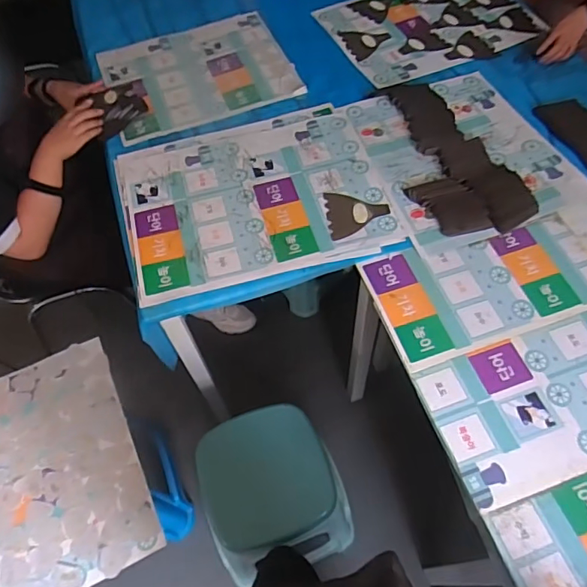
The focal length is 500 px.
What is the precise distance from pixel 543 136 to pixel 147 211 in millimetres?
841

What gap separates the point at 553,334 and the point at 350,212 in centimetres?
43.5

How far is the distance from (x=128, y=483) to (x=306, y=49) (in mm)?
1109

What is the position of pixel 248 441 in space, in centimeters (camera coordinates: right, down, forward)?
(-9.9, 32.6, 109.6)

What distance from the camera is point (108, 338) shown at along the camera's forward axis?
4.686 ft

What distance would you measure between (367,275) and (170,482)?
0.825m

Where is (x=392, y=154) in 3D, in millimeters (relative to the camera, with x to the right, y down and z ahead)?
(213, -301, 1076)

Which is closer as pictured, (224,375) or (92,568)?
(92,568)

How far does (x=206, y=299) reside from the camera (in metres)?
0.935

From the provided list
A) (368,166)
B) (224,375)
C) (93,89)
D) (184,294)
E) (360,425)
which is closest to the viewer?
(184,294)

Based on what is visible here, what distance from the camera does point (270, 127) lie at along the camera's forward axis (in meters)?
1.131

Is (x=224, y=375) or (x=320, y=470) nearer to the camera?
(x=320, y=470)

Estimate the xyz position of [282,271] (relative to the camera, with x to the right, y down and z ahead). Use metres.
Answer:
(-0.021, -0.042, 0.947)

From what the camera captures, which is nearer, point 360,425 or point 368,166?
point 368,166

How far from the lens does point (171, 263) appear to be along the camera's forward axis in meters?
0.961

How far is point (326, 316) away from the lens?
164.4 cm

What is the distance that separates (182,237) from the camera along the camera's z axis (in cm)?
99.2

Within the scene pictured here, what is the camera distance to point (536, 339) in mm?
868

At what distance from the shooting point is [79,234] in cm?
129.4

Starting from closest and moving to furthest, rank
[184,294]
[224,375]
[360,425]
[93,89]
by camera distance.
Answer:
[184,294], [93,89], [360,425], [224,375]

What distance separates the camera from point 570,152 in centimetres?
100.6

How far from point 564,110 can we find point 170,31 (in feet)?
3.291

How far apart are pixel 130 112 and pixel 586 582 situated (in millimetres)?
1233
